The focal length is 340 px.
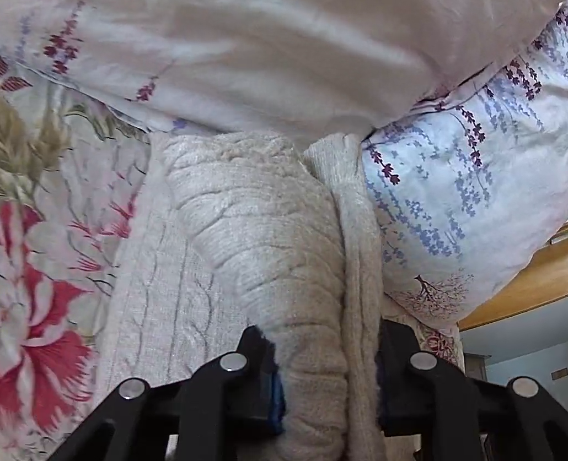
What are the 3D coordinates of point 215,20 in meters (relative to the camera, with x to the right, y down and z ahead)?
(-0.034, -0.094, 0.130)

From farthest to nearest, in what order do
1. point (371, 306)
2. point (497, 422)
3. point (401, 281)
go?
point (401, 281) → point (371, 306) → point (497, 422)

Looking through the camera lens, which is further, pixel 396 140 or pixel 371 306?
pixel 396 140

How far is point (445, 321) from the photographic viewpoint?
1.455 feet

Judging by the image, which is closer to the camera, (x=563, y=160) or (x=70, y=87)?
(x=70, y=87)

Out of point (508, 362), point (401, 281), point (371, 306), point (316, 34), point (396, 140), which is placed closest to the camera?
point (371, 306)

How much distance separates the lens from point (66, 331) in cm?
14.1

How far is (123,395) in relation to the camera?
69 mm

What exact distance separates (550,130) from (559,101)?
35 mm

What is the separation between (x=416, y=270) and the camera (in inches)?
13.40

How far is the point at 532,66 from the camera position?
0.230 metres

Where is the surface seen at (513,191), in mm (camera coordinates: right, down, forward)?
(248, -41, 307)

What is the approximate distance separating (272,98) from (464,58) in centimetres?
14.4

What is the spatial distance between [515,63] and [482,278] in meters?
0.272

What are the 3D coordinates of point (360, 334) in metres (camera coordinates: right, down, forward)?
(0.024, 0.034, 0.104)

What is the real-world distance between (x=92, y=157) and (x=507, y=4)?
0.284 metres

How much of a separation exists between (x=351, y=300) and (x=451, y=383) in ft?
0.156

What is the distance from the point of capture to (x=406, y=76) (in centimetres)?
20.7

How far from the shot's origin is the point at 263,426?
6.9 cm

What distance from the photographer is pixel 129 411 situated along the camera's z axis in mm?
64

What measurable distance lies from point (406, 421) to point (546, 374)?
6.078 metres

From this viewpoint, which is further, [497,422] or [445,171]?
[445,171]

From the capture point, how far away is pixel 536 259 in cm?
136.2
